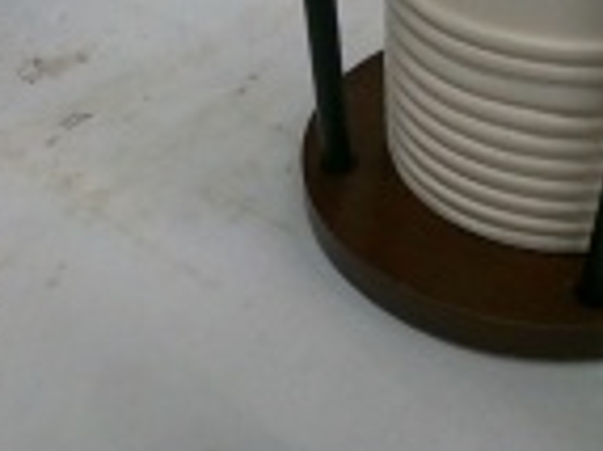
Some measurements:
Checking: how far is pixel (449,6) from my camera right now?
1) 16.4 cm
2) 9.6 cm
1
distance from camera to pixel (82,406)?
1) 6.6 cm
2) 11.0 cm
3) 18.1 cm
3
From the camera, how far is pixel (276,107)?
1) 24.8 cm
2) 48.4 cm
1
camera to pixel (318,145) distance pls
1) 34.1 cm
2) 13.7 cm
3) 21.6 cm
3
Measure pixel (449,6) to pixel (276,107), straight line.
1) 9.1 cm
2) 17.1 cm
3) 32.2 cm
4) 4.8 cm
1
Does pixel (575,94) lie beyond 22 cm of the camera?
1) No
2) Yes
1
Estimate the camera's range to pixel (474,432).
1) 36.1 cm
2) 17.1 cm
2
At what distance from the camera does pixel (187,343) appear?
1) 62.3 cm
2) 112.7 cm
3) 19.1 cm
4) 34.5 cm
3
